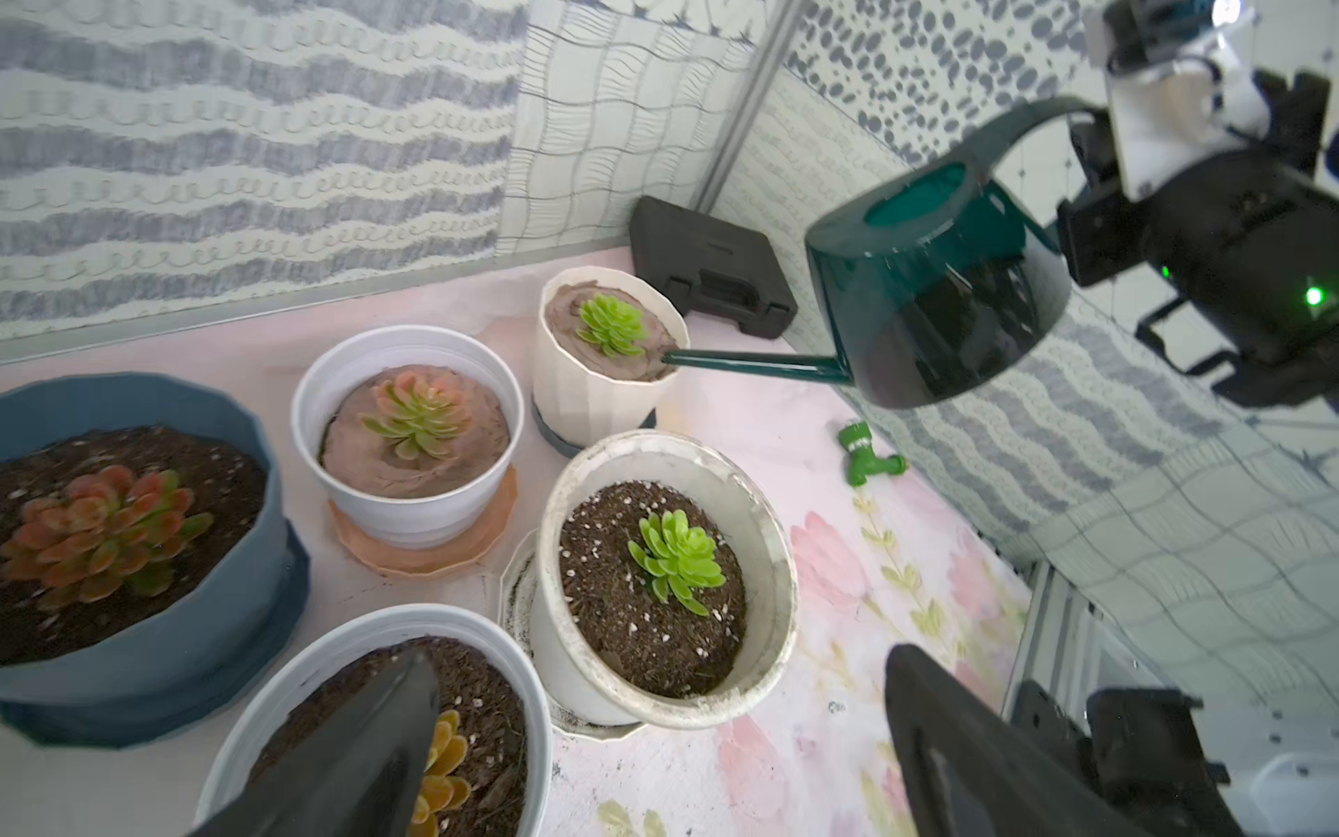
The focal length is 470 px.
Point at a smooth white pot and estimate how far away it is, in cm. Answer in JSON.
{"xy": [644, 455], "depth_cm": 33.1}
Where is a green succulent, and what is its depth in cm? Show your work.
Pixel: (681, 565)
Opposite edges: (652, 580), (715, 543)
Apparent span = √((715 - 652)² + (580 - 543)²) = 73 px
Real span ≈ 4.6 cm
Distance = focal length · real span / apparent span = 470 · 4.6 / 73 = 29.6 cm
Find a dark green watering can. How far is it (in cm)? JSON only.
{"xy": [941, 277], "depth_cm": 31.1}
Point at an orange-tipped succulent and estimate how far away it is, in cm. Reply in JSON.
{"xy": [141, 530], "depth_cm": 21.9}
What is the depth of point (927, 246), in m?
0.300
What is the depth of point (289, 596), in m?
0.296
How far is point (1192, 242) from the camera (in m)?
0.228
